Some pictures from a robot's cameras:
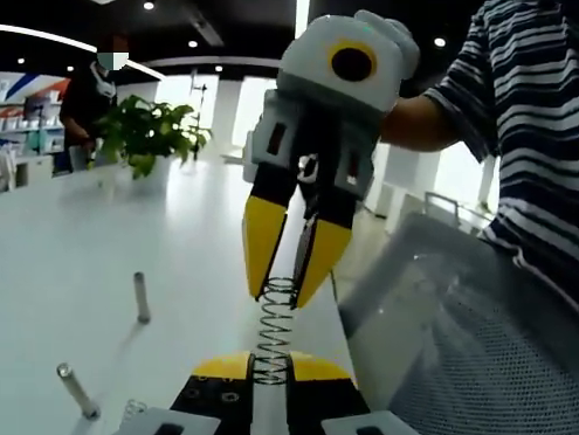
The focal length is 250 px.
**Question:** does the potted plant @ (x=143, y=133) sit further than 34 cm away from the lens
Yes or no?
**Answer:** yes

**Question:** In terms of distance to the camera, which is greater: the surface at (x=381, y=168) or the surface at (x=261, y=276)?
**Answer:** the surface at (x=381, y=168)

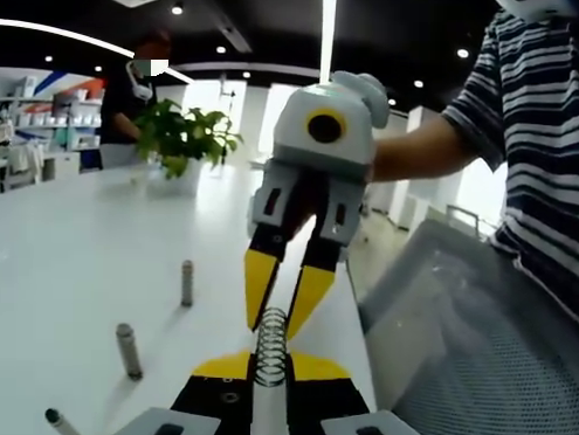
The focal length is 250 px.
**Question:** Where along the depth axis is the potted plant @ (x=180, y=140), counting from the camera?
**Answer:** 72.8 cm

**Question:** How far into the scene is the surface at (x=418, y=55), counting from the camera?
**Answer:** 281.5 cm

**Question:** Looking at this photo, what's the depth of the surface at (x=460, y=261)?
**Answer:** 24.8 cm

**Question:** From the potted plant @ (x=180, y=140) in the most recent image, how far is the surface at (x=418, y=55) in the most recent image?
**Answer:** 386.2 cm

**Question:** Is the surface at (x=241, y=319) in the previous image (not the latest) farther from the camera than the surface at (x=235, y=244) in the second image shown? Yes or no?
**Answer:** no

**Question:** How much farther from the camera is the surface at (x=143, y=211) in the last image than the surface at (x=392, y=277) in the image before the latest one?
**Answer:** 28.0 cm

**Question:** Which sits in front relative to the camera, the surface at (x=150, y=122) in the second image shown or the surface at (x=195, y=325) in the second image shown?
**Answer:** the surface at (x=195, y=325) in the second image shown

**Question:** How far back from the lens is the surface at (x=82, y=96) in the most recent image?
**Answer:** 299.1 cm

